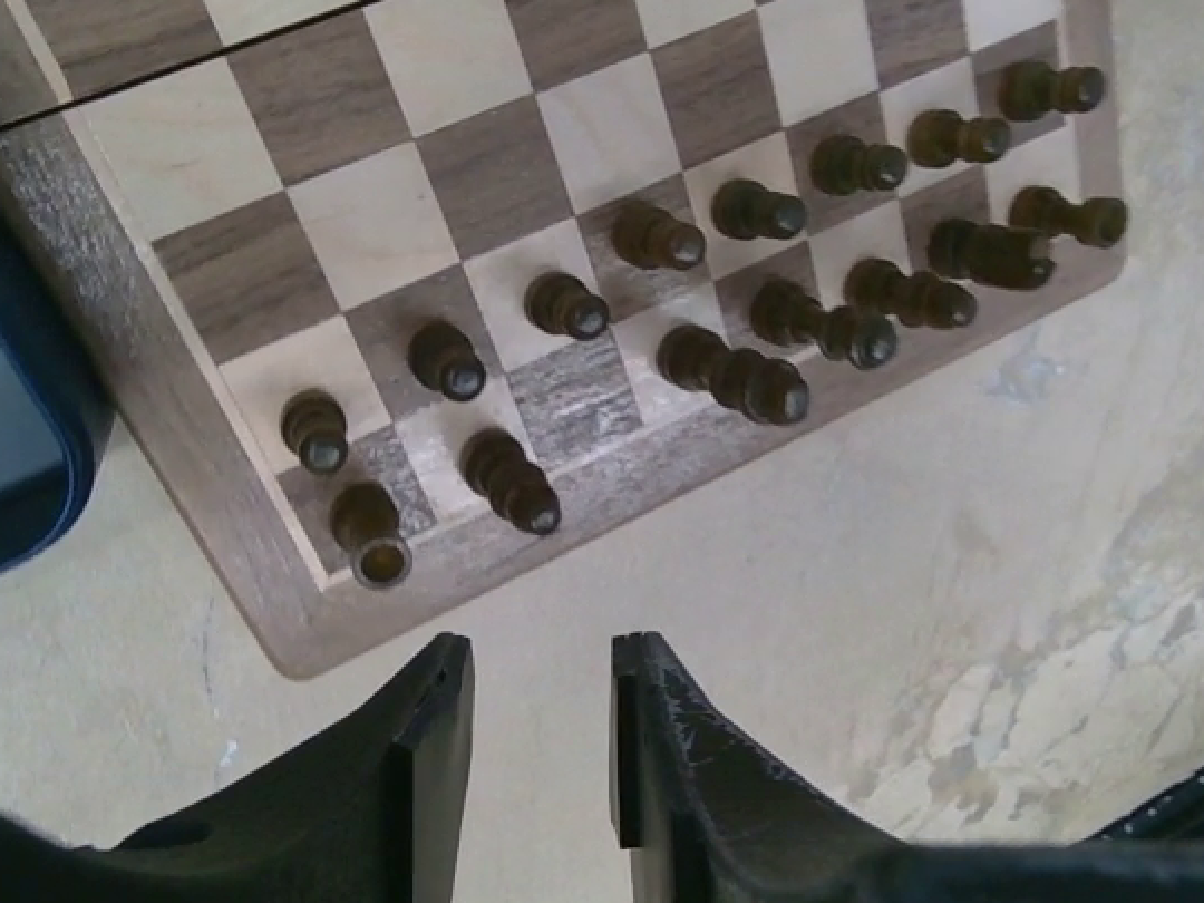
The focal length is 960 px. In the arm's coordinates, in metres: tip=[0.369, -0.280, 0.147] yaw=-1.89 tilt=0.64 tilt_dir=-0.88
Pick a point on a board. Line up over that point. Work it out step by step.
Board: pixel (331, 190)
Where the gripper would land: (417, 473)
Offset right in the image ≈ -0.016 m
Offset up in the image ≈ 0.068 m
Image right, in the arm's axes = (cos(yaw), sin(yaw)) = (cos(-1.89), sin(-1.89)) = (-0.314, -0.949)
Image up, in the arm's axes = (-sin(yaw), cos(yaw)) = (0.949, -0.314)
Move = offset right × image right + offset up × image up = -0.016 × (-0.314, -0.949) + 0.068 × (0.949, -0.314) = (0.070, -0.006) m
Target = tip + move = (0.369, -0.280) + (0.070, -0.006) = (0.439, -0.286) m
Length of the move = √(0.070² + (-0.006)²) = 0.070 m
Lined up to begin with (within 0.02 m)? 0.070 ≥ 0.02, so no
